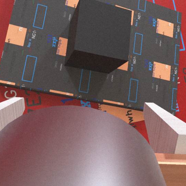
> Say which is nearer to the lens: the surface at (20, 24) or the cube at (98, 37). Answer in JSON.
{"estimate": "cube at (98, 37)"}
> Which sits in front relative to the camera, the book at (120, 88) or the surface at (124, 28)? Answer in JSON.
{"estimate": "surface at (124, 28)"}
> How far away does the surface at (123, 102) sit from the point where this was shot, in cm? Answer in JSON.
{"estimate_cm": 23.7}
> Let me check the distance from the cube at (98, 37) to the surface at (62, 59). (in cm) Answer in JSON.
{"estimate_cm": 5.5}
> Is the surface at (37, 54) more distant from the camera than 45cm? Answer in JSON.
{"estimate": false}
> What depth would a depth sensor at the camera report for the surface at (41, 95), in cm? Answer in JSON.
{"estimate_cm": 22.4}
